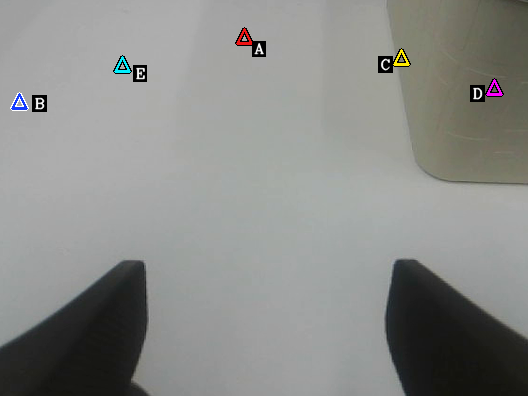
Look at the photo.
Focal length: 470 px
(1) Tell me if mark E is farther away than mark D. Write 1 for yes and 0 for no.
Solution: 1
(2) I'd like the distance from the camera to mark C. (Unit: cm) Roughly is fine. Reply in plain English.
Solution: The z-distance from the camera to mark C is 50cm.
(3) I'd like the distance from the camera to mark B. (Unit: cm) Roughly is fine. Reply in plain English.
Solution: The camera sees mark B at a depth of 51cm.
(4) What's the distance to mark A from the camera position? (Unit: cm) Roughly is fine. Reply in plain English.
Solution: Seen from the camera, mark A lies at a depth of 57cm.
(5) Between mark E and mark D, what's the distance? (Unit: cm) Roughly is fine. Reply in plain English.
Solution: Between mark E and mark D, the distance is 40cm.
